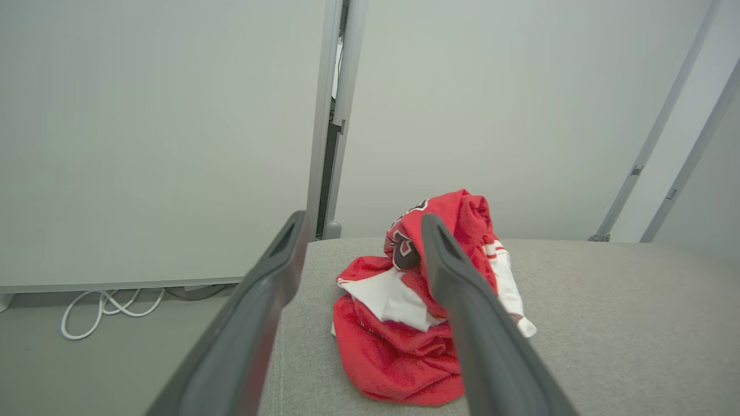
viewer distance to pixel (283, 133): 609 mm
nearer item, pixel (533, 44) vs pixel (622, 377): pixel (622, 377)
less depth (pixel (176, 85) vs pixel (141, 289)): pixel (176, 85)
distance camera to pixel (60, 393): 482 mm
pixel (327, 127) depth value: 638 mm
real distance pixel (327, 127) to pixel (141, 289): 653 mm
